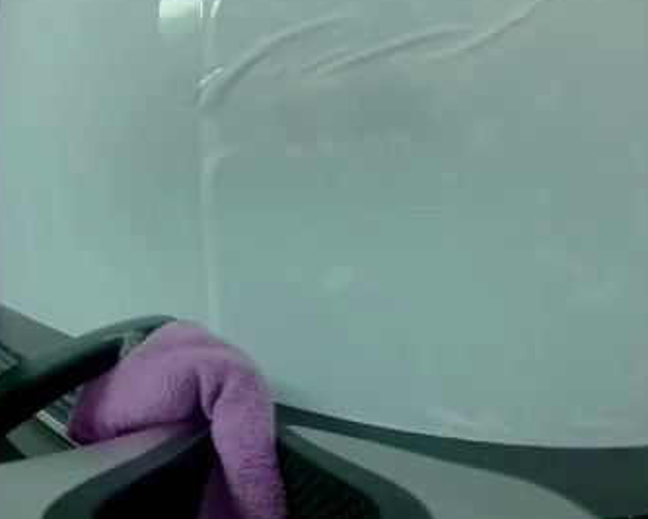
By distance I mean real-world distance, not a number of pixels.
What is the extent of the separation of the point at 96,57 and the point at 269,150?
0.17 m

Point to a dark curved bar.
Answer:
(2, 391)

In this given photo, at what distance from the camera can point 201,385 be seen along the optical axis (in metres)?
0.09

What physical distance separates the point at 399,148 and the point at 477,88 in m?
0.05

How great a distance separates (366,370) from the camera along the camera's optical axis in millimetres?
153

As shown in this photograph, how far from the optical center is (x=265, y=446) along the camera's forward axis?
0.289 ft

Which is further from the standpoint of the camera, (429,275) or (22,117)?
(22,117)

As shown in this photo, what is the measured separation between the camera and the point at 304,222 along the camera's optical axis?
14.8cm

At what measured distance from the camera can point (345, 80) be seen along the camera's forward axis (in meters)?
0.13

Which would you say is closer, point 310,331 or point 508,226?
point 508,226

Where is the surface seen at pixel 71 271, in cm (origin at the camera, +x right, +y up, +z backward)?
(-21.3, -0.7, -19.2)

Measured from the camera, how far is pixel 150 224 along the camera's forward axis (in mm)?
168

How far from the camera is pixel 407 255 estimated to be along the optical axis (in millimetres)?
141

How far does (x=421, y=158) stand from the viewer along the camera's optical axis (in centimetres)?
13.3

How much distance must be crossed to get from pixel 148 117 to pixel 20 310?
28.5 cm

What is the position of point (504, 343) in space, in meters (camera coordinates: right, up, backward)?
(0.091, -0.039, -0.137)

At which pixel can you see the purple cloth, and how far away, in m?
(248, 463), 0.084 m

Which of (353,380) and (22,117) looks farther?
(22,117)

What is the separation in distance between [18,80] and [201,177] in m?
0.28
